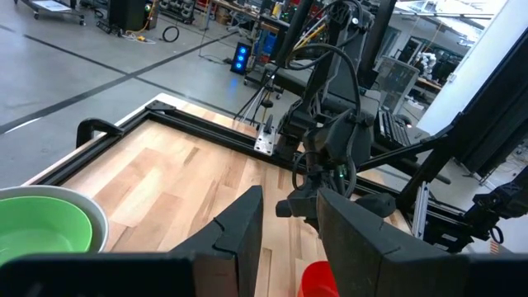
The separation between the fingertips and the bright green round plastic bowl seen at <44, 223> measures 36 cm.
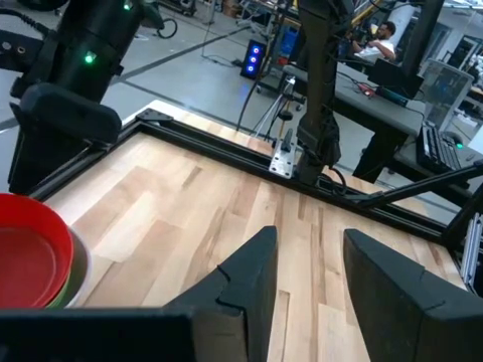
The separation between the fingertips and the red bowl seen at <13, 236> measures 34 cm.
